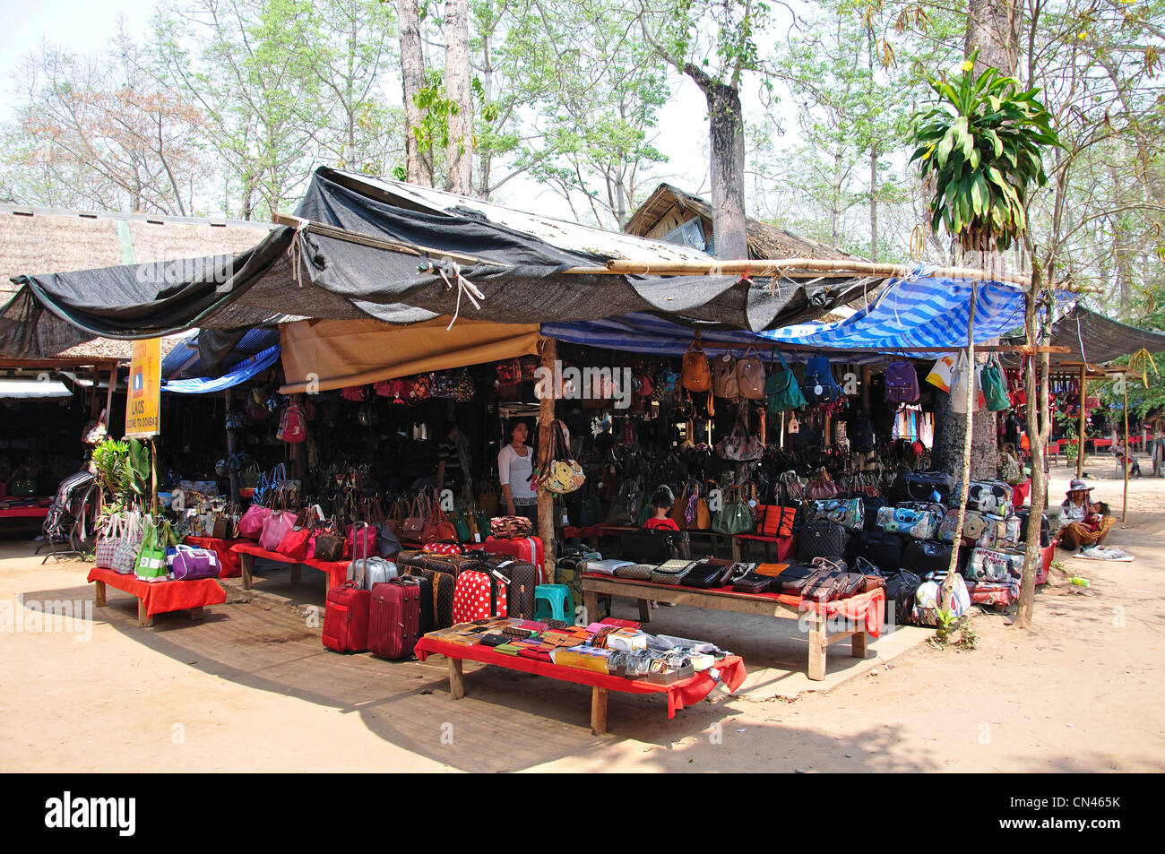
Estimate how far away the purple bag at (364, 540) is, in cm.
686.3
